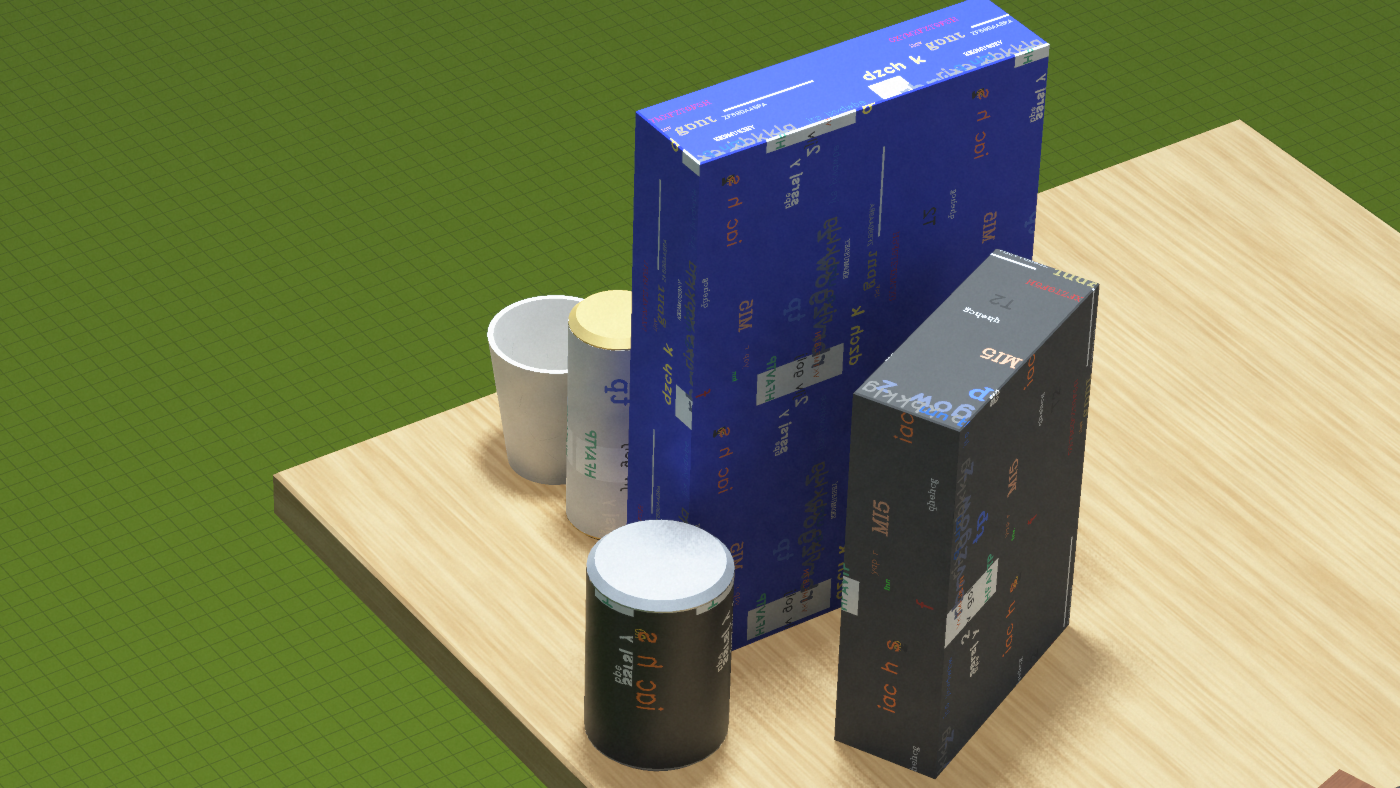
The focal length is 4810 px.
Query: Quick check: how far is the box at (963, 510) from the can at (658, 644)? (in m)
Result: Approx. 0.17 m.
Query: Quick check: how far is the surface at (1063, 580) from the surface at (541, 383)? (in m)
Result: Approx. 0.30 m.
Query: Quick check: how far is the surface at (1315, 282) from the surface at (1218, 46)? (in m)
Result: Approx. 2.06 m.
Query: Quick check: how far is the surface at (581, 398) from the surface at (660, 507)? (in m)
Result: Approx. 0.10 m.
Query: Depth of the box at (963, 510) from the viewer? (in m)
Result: Approx. 2.35 m.
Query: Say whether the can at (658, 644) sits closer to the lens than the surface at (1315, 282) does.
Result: Yes.
